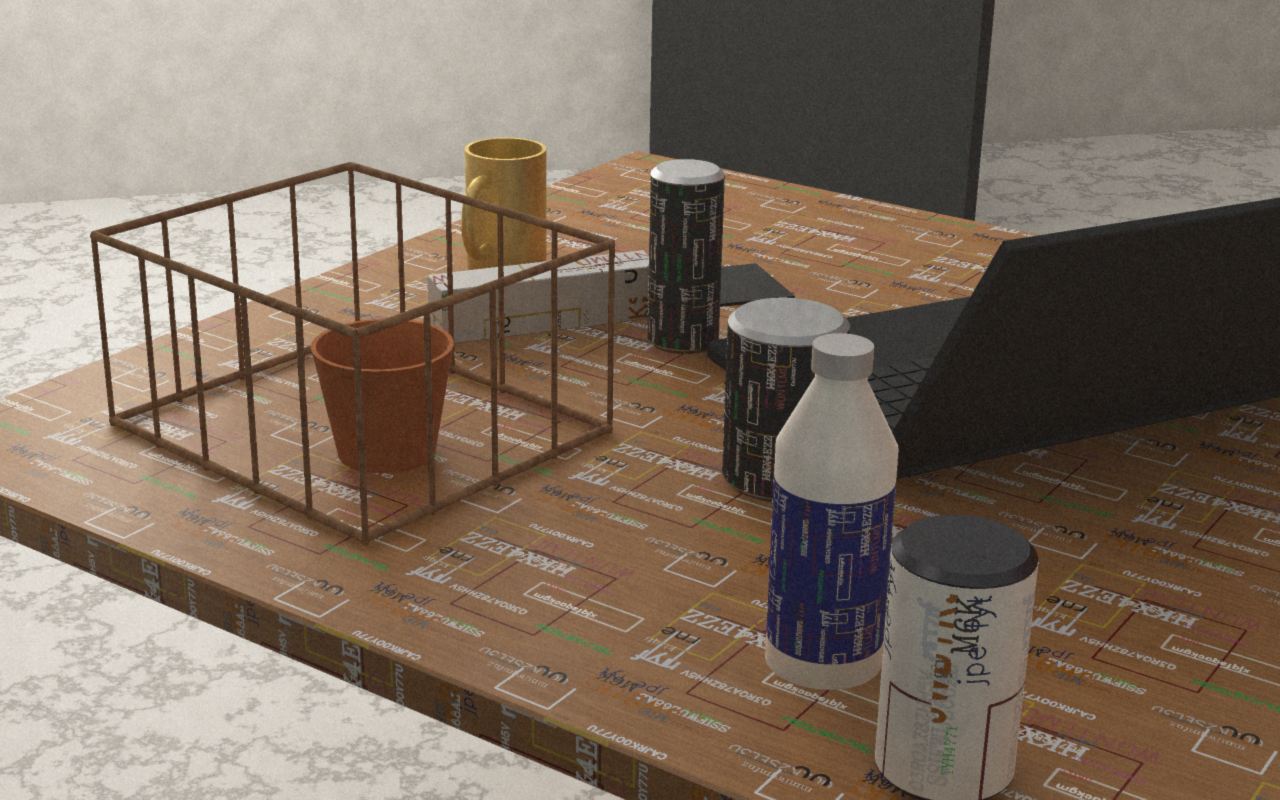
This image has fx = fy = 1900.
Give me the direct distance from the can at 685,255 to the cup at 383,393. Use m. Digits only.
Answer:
0.29
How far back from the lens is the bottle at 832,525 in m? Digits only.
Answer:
0.93
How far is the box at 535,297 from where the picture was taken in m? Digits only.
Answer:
1.41
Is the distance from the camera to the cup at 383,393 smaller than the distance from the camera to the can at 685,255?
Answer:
yes
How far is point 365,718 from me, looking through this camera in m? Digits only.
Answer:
2.12
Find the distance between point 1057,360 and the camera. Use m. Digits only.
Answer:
1.16
